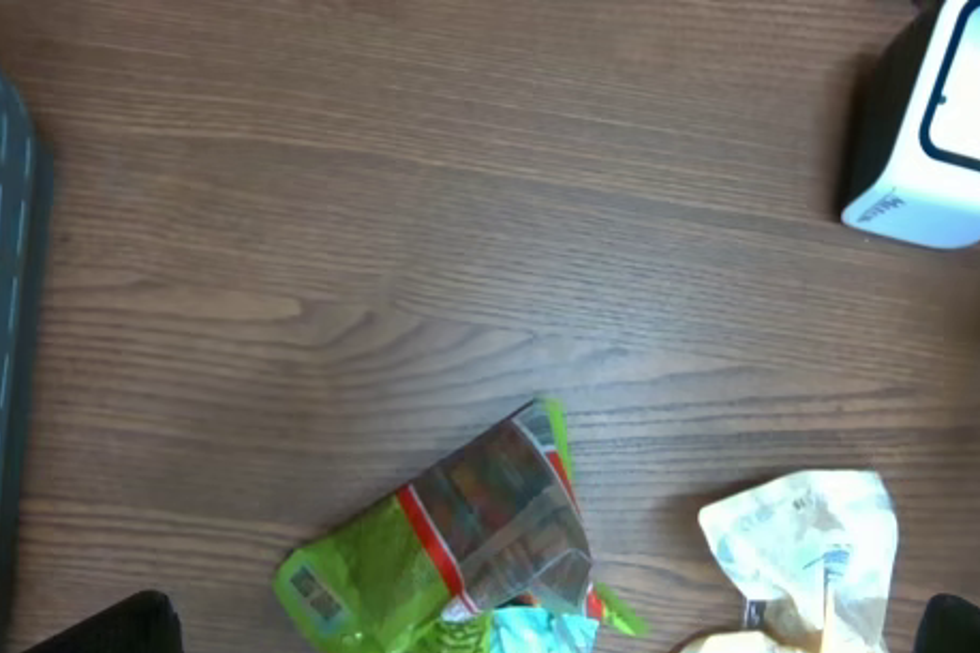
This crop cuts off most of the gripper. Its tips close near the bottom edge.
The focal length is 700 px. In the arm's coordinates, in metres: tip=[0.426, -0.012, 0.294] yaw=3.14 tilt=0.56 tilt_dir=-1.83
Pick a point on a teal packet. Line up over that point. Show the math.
Teal packet: pixel (540, 641)
Where the gripper would land: (450, 496)
Error right in the image ≈ 0.044 m
Error up in the image ≈ -0.070 m
Image right, in the arm's axes = (cos(yaw), sin(yaw)) = (cos(3.14), sin(3.14)) = (-1.000, 0.002)
Image up, in the arm's axes = (-sin(yaw), cos(yaw)) = (-0.002, -1.000)
Move = error right × image right + error up × image up = 0.044 × (-1.000, 0.002) + (-0.070) × (-0.002, -1.000) = (-0.044, 0.070) m
Goal = tip + move = (0.426, -0.012) + (-0.044, 0.070) = (0.382, 0.058) m
Distance to move = √((-0.044)² + 0.070²) = 0.083 m
Lined up to begin with (within 0.02 m)? 0.083 ≥ 0.02, so no
